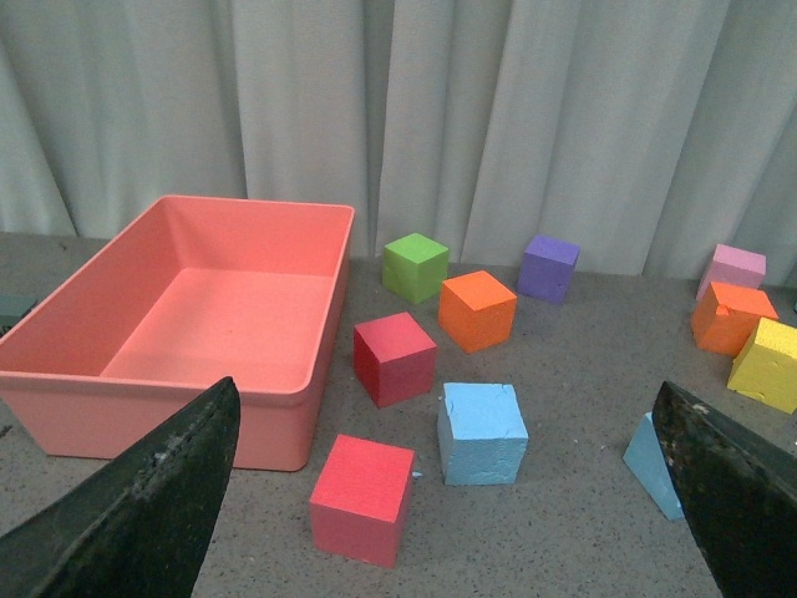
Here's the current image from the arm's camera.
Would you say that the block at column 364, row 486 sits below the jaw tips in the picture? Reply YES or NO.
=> YES
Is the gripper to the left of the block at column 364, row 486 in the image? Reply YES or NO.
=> NO
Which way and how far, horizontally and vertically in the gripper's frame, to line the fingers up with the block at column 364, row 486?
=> Left 0.03 m / down 0.21 m
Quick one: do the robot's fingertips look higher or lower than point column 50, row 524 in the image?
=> Higher
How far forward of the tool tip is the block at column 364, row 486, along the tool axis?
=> About 0.15 m
